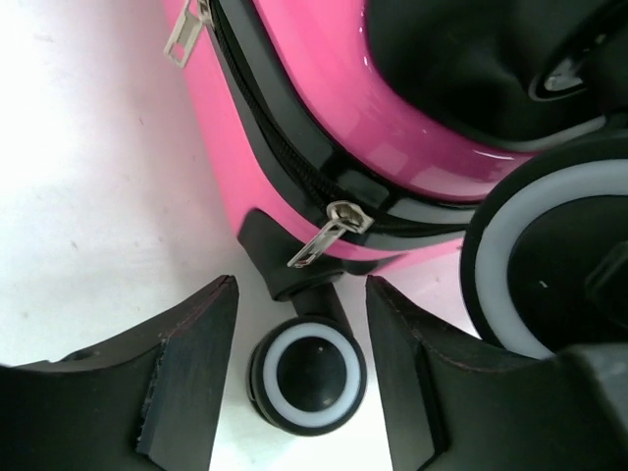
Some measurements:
<question>Please tell me whether the point at (51,56) or the point at (429,115) is farther from the camera. Use a full sentence.</question>
<answer>Between the point at (429,115) and the point at (51,56), the one that lies farther from the camera is the point at (51,56).</answer>
<question>Which lies at the greater depth: the point at (34,53) or the point at (409,131)? Use a full sentence.</question>
<answer>Out of the point at (34,53) and the point at (409,131), the one further from the camera is the point at (34,53).</answer>
<question>Depth of the point at (420,304) from the viewer? Report lengths in millimeters. Use a full sentence.</question>
<answer>The estimated depth of the point at (420,304) from the camera is 276mm.</answer>
<question>Where along the depth axis is the point at (488,183), counting from the camera? Report lengths in millimeters. Use a full sentence.</question>
<answer>The distance from the camera to the point at (488,183) is 130mm.</answer>
<question>I want to know how far the point at (22,199) is from the camera. Report lengths in millimeters. Use a full sentence.</question>
<answer>The point at (22,199) is at a depth of 203mm.</answer>
